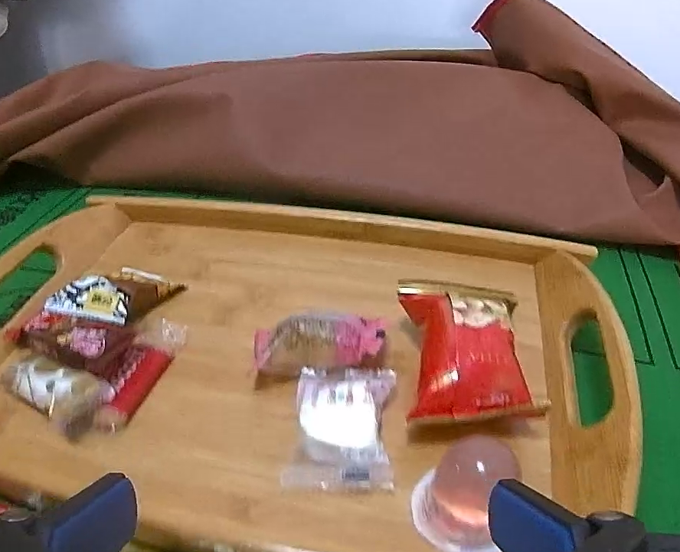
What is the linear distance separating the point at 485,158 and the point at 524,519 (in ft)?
1.231

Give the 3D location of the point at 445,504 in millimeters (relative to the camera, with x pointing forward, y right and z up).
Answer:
(201, 41, -85)

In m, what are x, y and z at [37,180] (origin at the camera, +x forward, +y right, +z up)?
(0.527, -0.308, 0.106)

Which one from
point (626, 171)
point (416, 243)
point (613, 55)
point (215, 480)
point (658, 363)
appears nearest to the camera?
point (215, 480)

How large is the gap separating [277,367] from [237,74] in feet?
1.037

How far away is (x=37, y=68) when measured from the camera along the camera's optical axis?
1.058m

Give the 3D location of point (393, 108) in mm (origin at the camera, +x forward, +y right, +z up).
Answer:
(475, 46, 144)

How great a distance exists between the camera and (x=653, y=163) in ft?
1.498

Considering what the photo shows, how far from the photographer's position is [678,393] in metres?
0.279

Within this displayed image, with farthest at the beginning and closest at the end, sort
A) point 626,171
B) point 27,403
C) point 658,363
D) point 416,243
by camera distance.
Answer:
1. point 626,171
2. point 416,243
3. point 658,363
4. point 27,403

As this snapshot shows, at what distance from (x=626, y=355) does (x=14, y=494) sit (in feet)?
0.931

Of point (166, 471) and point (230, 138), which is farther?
point (230, 138)

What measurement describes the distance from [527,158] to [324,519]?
342 mm

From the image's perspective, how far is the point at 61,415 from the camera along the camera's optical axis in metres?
0.229

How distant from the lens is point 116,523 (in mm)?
103

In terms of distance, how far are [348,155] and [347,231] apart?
0.089m

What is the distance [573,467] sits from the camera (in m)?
0.218

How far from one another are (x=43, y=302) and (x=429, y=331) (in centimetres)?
23.3

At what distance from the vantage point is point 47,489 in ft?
0.635

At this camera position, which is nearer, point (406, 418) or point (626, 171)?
point (406, 418)

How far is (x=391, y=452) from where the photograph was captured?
0.236 metres

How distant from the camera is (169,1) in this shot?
92.6 centimetres

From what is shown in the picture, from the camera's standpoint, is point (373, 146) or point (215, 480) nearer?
point (215, 480)
